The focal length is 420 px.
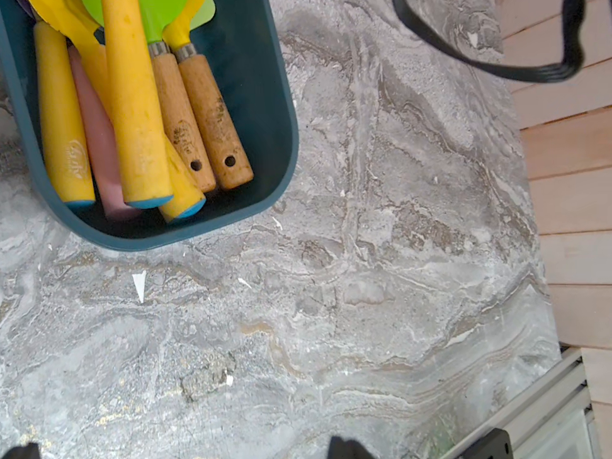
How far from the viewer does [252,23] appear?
254 millimetres

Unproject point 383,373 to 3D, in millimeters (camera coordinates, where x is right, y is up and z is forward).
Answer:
(61, -118, 410)

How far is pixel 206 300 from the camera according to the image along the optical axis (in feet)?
0.943

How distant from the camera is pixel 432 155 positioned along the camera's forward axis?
1.610 feet

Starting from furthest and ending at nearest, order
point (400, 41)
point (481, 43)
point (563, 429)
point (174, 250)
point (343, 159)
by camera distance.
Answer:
point (563, 429) > point (481, 43) > point (400, 41) > point (343, 159) > point (174, 250)

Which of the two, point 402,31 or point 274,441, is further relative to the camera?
point 402,31

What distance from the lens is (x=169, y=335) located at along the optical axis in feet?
0.870

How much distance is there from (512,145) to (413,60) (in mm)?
196

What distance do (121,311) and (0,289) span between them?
2.83 inches

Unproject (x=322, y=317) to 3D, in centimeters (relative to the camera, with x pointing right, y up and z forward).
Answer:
(0.8, -6.7, 36.3)

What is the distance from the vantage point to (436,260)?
0.479 m

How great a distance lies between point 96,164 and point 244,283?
5.58 inches

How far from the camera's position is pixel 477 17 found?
1.903 feet

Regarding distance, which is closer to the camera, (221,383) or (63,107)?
(63,107)

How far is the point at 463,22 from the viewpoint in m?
0.557

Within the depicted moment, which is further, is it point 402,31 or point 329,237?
point 402,31

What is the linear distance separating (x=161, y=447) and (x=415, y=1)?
1.545 ft

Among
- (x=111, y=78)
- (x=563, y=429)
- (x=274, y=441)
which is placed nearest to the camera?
(x=111, y=78)

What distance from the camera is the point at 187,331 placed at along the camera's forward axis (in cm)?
27.6

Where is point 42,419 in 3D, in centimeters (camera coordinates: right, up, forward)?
(-14.4, -10.0, 20.7)

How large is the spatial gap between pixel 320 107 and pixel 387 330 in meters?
0.196

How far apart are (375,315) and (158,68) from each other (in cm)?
27.7

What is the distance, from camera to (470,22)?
1.861ft
